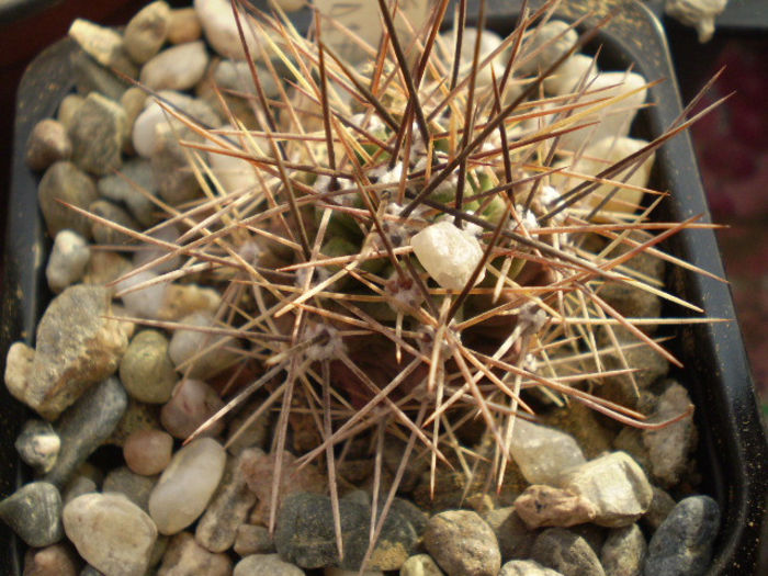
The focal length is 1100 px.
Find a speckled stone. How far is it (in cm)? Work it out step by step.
Location: (87, 427)
Edge pixels: (51, 482), (117, 380)
Apparent span = √((117 - 51)² + (482 - 380)²) = 121 px
True span ≈ 1.3 cm
Depth = focal length · true span / apparent span = 1100 · 1.3 / 121 = 11.8 cm
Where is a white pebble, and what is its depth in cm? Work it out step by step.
Location: (187, 485)
Edge pixels: (159, 531), (214, 440)
Apparent span = √((214 - 159)² + (531 - 440)²) = 106 px
True span ≈ 1.1 cm
Depth = focal length · true span / apparent span = 1100 · 1.1 / 106 = 11.4 cm
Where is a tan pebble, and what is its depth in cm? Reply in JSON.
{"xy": [148, 451], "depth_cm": 11.7}
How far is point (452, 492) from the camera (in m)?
0.113
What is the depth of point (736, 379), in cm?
11.1
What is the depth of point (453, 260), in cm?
9.1
